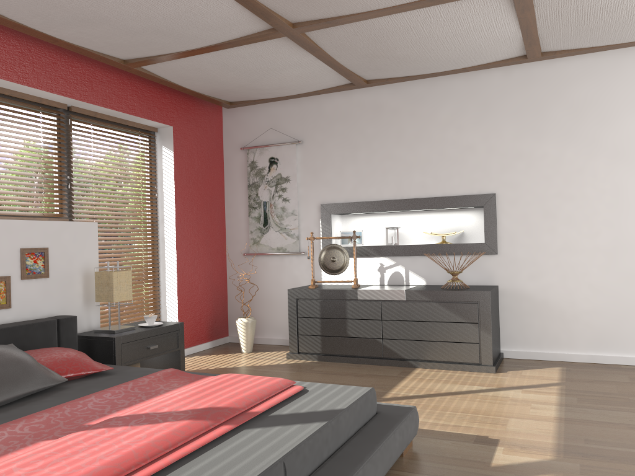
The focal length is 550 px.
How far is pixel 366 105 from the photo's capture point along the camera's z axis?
16.6 ft

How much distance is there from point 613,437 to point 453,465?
2.95ft

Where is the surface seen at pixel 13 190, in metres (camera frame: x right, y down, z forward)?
(-2.11, -0.33, 3.81)

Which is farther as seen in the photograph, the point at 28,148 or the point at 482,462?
the point at 28,148

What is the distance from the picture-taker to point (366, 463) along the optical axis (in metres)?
2.03

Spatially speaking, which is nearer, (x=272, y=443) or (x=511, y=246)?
(x=272, y=443)

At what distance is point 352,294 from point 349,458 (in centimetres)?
251

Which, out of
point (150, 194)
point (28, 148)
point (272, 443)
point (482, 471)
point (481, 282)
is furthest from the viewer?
point (150, 194)

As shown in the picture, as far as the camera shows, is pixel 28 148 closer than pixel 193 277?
Yes

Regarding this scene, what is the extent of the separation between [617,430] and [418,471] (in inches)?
46.3

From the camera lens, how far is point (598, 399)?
3334mm

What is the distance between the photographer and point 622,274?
421cm

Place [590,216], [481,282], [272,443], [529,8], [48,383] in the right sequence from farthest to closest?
[481,282]
[590,216]
[529,8]
[48,383]
[272,443]

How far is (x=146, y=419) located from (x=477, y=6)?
2.85 m

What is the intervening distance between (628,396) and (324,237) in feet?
9.18

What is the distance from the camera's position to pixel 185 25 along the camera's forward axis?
3.31 metres

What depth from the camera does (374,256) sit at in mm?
5044

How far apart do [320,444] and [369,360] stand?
2.49 m

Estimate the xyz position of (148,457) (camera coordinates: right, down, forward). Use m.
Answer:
(-0.53, 0.68, 1.71)

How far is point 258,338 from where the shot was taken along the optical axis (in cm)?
554

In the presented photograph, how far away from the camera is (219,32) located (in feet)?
11.5

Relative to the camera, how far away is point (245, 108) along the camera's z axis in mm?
5617

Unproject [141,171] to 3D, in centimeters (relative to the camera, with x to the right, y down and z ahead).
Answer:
(-156, -58, 486)
